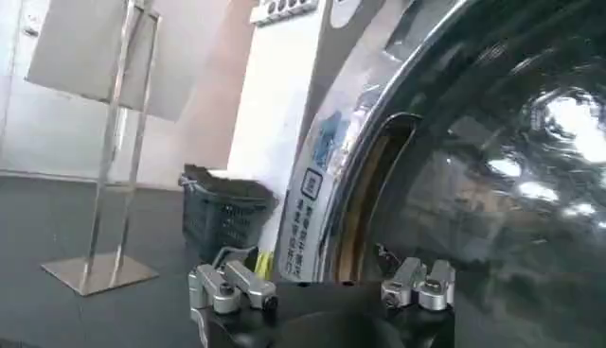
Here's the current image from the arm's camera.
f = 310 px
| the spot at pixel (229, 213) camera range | 1.5 meters |
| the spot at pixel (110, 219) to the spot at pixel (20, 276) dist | 0.8 meters |
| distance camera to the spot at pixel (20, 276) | 1.1 meters |
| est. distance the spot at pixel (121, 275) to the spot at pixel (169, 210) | 1.3 meters |
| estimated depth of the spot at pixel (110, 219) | 1.8 meters |
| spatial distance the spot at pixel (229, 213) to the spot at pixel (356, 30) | 1.3 meters |
